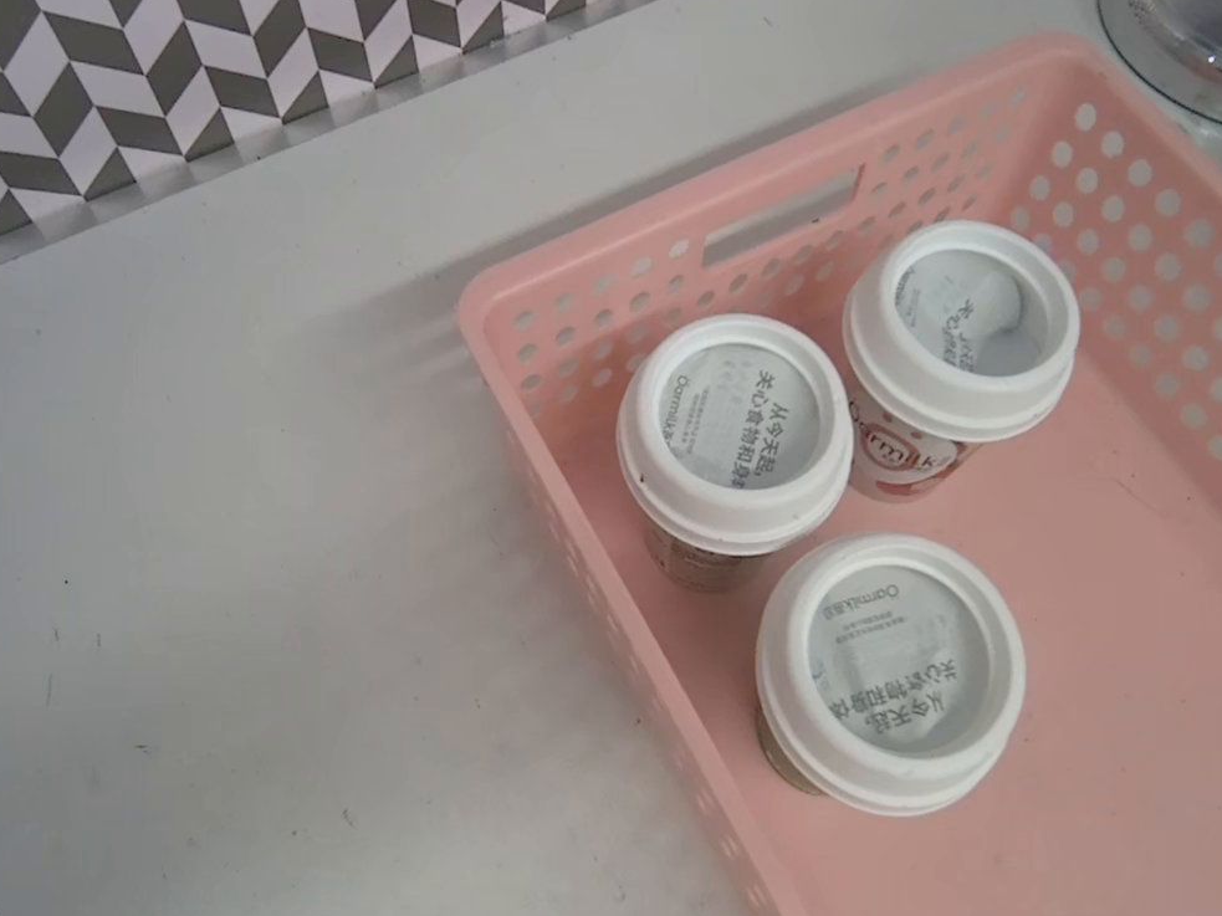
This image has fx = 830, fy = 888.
Give me the range from the camera to the lid at (890, 660). [centimetres]
Answer:
~23.4 cm
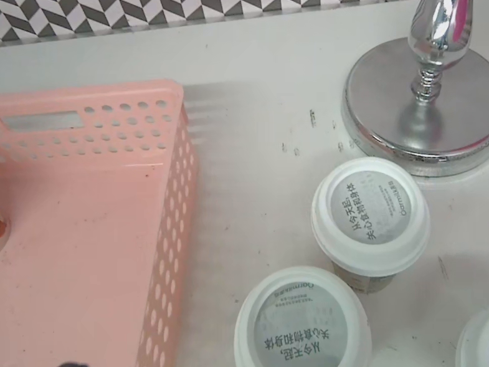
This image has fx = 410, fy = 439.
Give me the range from the camera to the chrome stand. [centimetres]
Answer:
~36.9 cm
